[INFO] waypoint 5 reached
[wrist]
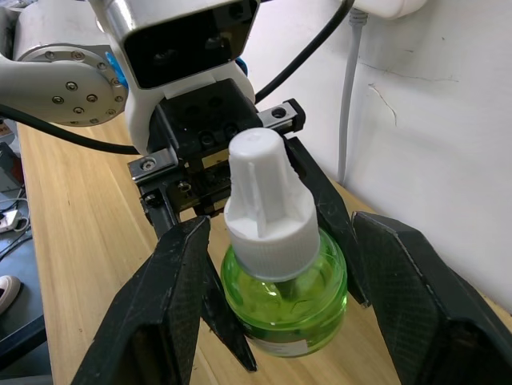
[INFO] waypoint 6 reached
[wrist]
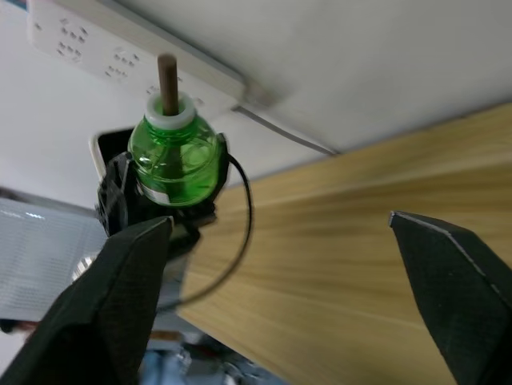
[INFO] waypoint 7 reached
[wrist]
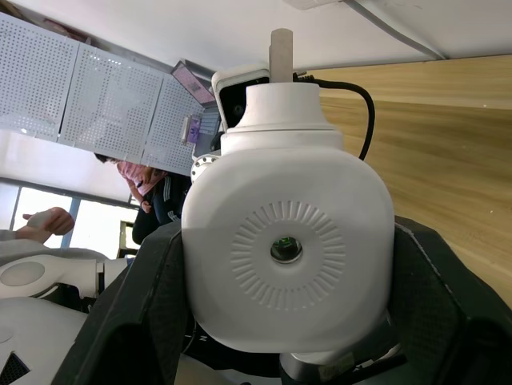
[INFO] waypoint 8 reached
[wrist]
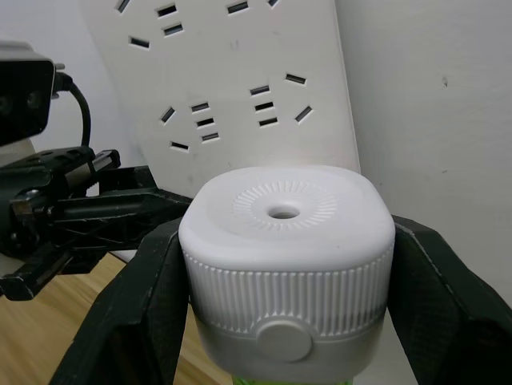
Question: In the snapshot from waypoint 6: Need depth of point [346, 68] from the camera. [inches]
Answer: About 12.2 inches.

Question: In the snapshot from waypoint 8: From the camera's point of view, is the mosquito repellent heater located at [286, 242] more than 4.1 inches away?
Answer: No.

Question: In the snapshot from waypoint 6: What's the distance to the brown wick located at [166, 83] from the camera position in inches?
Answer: About 4.8 inches.

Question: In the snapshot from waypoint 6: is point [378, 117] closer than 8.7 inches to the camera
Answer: No.

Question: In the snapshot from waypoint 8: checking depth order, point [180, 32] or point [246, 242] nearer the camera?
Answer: Point [246, 242].

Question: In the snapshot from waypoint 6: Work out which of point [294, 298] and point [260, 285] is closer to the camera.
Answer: Point [294, 298].

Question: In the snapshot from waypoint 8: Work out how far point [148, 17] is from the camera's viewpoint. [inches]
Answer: About 4.1 inches.

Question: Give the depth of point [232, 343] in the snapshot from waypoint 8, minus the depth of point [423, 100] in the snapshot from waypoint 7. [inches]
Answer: -11.9 inches.

